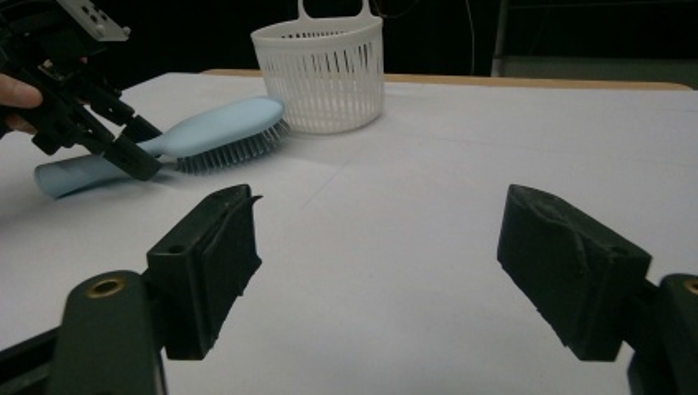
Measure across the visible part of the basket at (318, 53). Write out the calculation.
Actual size ~ 11.9 cm
Opposite edges: (260, 66), (382, 66)
Size in pixels = 382 - 260 = 122 px
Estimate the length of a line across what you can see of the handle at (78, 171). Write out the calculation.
Actual size ~ 2.6 cm
Opposite edges: (75, 158), (83, 186)
Size in pixels = sqrt((83 - 75)**2 + (186 - 158)**2) = 29 px
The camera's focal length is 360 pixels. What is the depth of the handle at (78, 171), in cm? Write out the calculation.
Distance from the camera = focal length * actual size / size in pixels = 360 * 2.6 / 29 = 32.3 cm
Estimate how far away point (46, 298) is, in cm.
21.6
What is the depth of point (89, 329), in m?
0.053
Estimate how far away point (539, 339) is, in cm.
15.8
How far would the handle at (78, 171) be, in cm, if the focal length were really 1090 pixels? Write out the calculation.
Distance from the camera = focal length * actual size / size in pixels = 1090 * 2.6 / 29 = 97.7 cm
